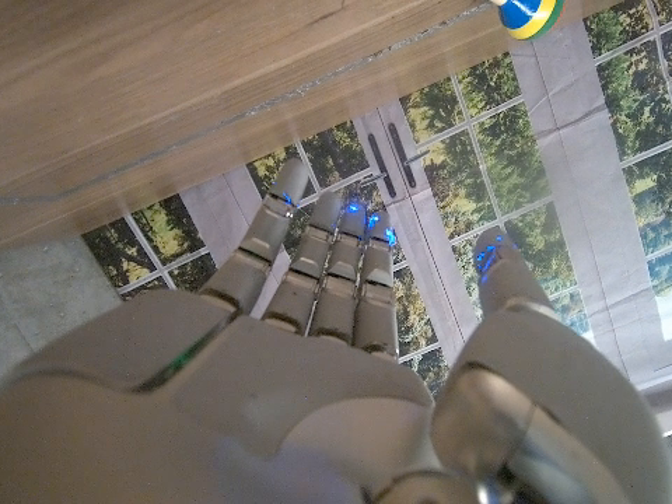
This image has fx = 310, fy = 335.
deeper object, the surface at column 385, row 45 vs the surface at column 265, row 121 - The surface at column 265, row 121
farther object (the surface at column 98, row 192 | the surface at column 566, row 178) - The surface at column 566, row 178
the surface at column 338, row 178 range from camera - 646 millimeters
